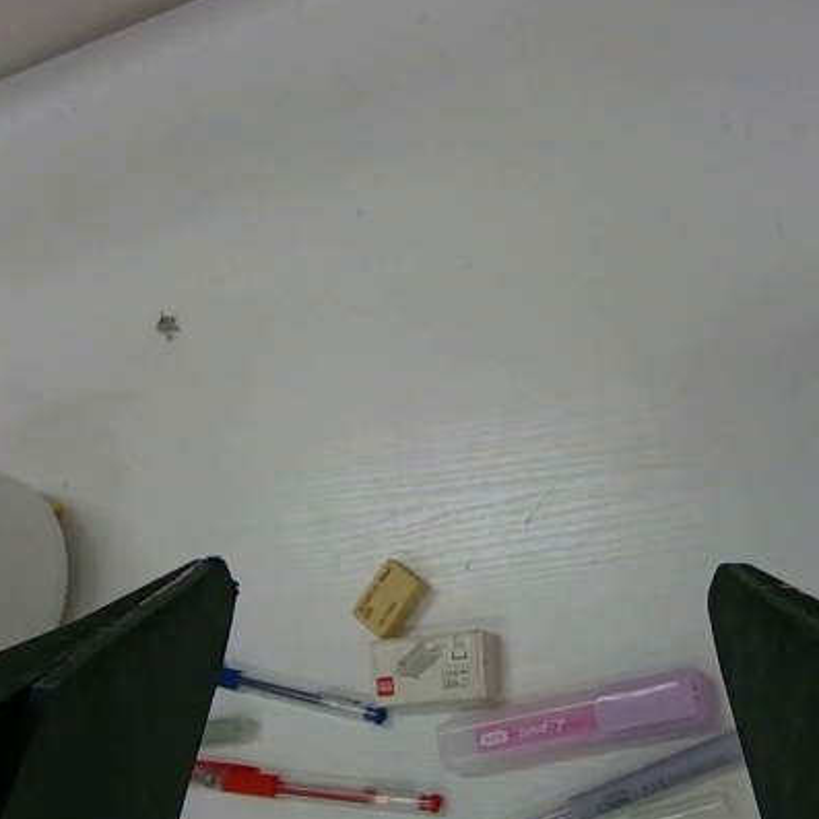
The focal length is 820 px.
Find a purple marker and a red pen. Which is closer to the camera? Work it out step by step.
Purple marker: at (663, 706), depth: about 31.7 cm
Red pen: at (232, 778), depth: about 39.1 cm
Compare the depths: 31.7 < 39.1
Closer: purple marker
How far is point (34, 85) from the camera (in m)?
0.63
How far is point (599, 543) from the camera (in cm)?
36.0
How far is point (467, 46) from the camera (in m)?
0.47
